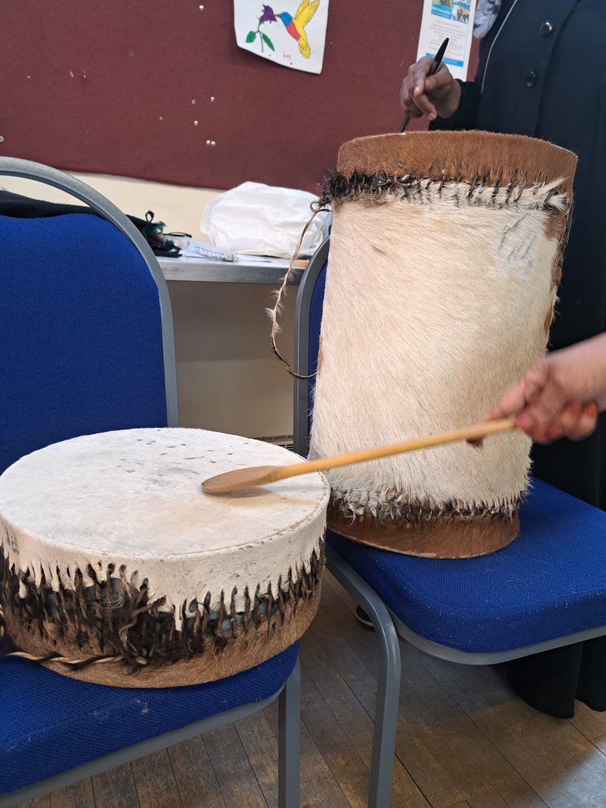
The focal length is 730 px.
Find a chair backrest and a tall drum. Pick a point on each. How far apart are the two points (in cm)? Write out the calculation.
Chair backrest: at (307, 343), depth ≈ 102.5 cm
Tall drum: at (436, 328), depth ≈ 76.2 cm
Offset in the image plane ≈ 13.3 cm
Depth offset = 102.5 − 76.2 = 26.3 cm
Distance = √(offset in the image plane² + depth offset²) = √(13.3² + 26.3²) = 29.5 cm
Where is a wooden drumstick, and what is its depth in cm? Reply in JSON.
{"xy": [345, 459], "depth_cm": 70.1}
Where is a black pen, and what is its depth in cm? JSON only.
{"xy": [431, 73], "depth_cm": 104.6}
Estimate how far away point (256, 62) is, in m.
1.43
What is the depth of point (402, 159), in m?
0.74
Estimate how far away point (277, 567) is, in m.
0.65
